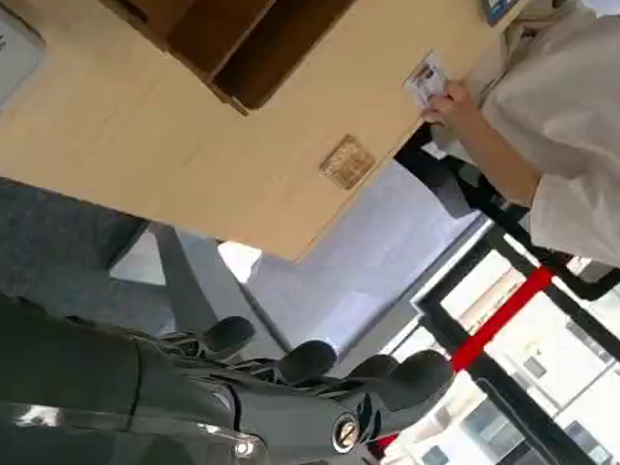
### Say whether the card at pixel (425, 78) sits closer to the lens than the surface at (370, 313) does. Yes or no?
Yes

